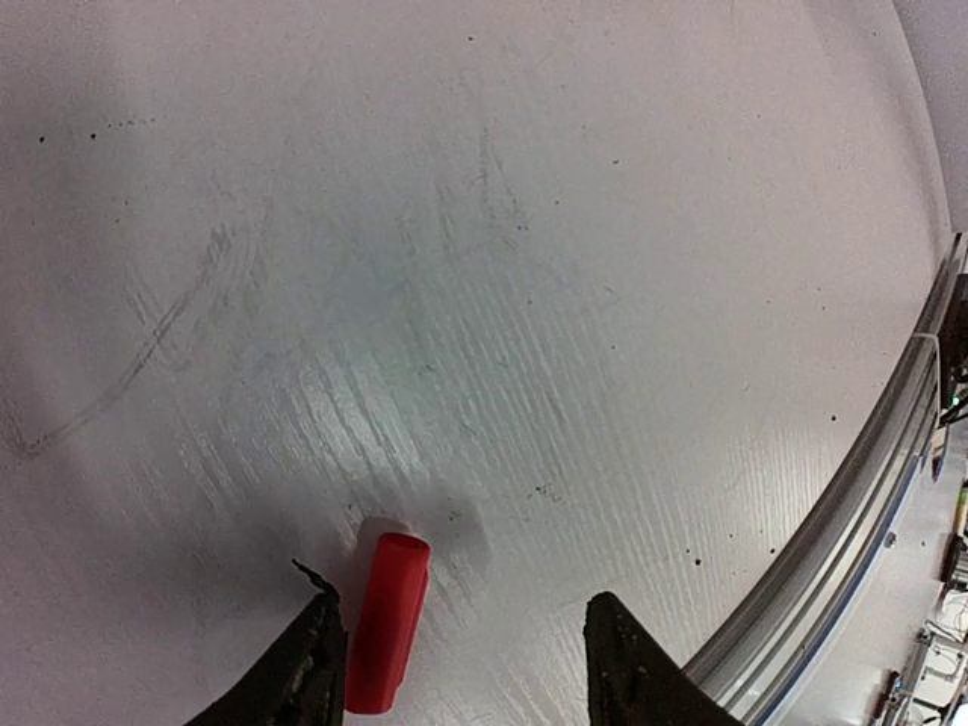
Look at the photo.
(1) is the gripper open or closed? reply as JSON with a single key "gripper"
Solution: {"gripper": "open"}
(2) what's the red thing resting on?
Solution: a scuffed, whitish surface
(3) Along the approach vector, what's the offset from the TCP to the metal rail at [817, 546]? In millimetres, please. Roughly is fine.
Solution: 81 millimeters
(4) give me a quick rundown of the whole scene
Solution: The view looks down at a pale, scuffed surface with smudges and small dark specks, and a small red stick-like piece lies near two black gripper fingers at the bottom. A curved, shiny metallic edge runs along the right side. Past it there's some background clutter that's hard to make out.
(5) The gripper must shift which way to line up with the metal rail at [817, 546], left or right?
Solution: Right
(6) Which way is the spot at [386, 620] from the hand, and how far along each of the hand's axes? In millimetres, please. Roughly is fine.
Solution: 18 millimeters to the left, 7 millimeters down and 3 millimeters forward
